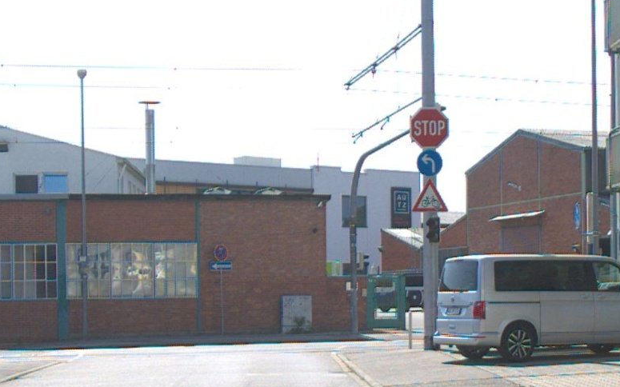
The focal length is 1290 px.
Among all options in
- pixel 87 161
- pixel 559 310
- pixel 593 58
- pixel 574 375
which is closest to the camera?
pixel 574 375

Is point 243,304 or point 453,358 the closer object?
point 453,358

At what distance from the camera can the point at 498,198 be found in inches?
2724

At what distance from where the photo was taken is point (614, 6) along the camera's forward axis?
2686 centimetres

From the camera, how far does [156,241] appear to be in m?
48.4

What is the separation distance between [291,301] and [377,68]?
641 inches

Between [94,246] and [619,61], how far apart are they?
2342 cm

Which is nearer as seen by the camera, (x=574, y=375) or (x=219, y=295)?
(x=574, y=375)

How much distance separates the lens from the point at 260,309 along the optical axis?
49251 mm

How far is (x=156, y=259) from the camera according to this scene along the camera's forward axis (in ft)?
159

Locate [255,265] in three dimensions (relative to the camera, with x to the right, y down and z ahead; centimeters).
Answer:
(-209, 260, 4930)

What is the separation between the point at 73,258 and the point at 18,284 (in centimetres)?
223

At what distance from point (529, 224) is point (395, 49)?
3509 centimetres

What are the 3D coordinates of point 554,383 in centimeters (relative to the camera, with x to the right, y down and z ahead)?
(351, 260, 1841)

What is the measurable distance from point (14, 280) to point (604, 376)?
3205 cm

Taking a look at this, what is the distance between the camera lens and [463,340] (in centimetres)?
2401

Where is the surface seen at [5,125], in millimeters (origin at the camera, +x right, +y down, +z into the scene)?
(-14871, -3139, 63562)

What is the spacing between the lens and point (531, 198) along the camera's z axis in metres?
65.7

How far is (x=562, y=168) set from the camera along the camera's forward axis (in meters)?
63.1

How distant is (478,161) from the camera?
234 ft

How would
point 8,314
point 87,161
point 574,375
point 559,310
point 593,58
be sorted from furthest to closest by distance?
point 87,161, point 8,314, point 593,58, point 559,310, point 574,375

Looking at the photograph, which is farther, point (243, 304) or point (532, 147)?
point (532, 147)

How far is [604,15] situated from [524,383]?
10.9 metres
